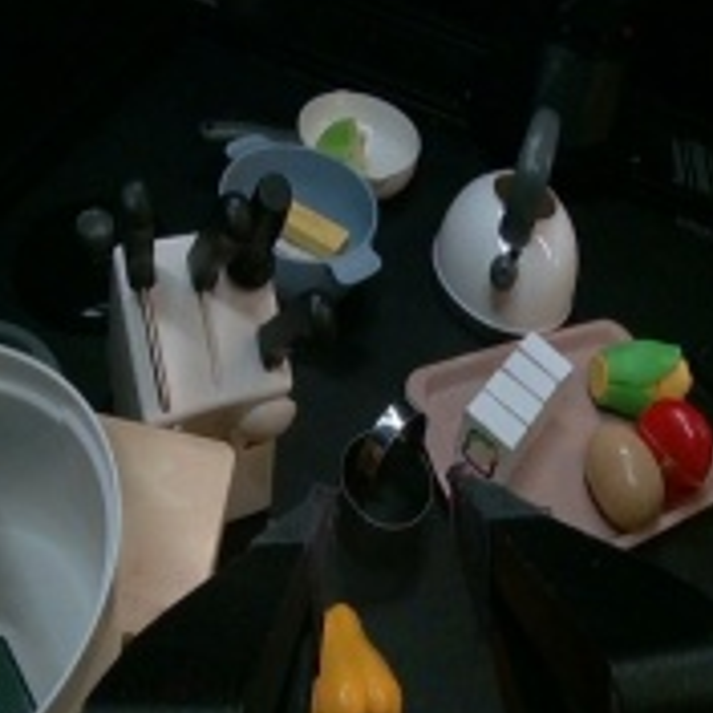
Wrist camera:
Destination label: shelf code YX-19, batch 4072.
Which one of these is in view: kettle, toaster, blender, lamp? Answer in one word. Kettle
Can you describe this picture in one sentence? A gripper reaches over a dark surface holding toy-like kitchen items, including a knife block, a kettle, bowls, and a pink tray with play food and a small white box-like object.
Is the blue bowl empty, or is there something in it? Something yellow is in it
How distant is the point at x=463, y=147 from the silver kettle at x=512, y=245 in m? A rough figure will do. Format: JSON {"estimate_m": 0.24}
the silver kettle at x=512, y=245 or the point at x=577, y=107 nearer to camera
Format: JSON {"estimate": "silver kettle at x=512, y=245"}
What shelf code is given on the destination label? YX-19
